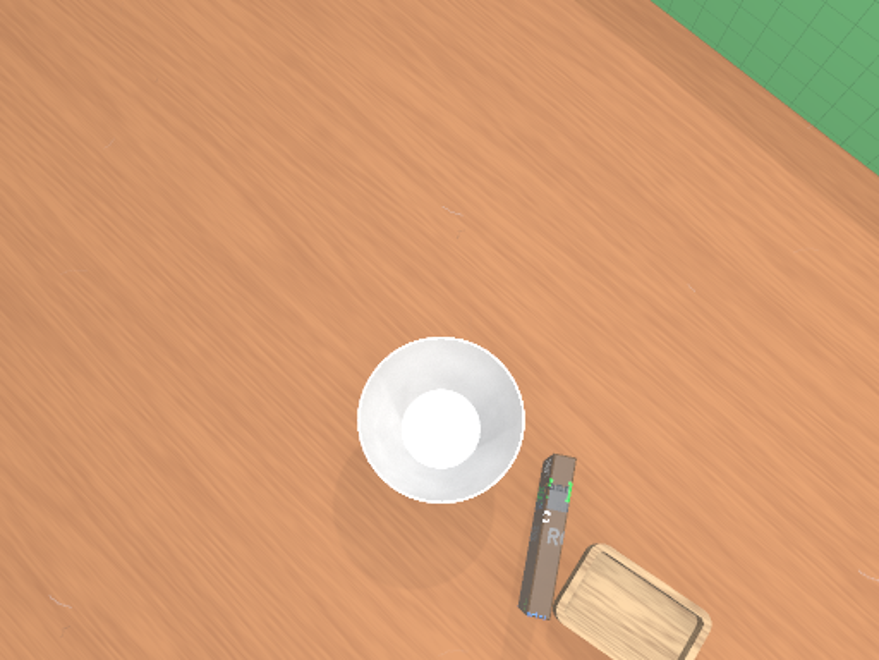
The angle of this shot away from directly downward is 14°.
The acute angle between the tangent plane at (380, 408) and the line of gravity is 26°.
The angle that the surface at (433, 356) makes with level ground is 65°.
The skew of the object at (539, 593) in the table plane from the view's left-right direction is 78°.
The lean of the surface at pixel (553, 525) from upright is 89°.
